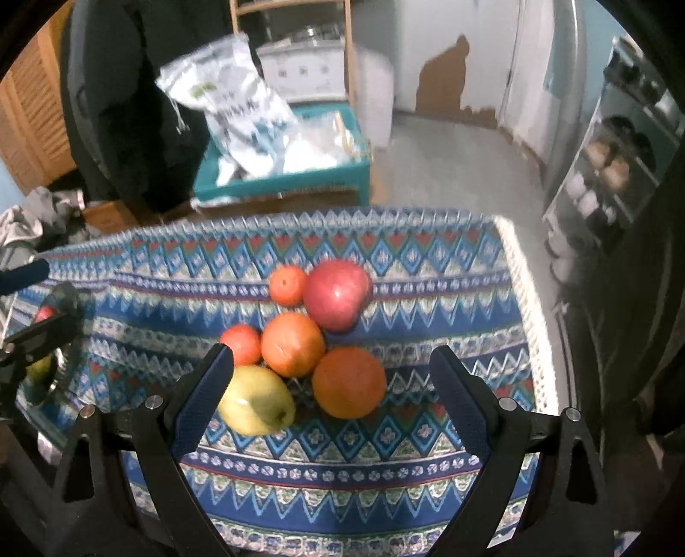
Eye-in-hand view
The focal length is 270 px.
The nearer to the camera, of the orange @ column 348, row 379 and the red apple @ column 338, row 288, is the orange.
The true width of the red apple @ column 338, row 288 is 6.1 cm.
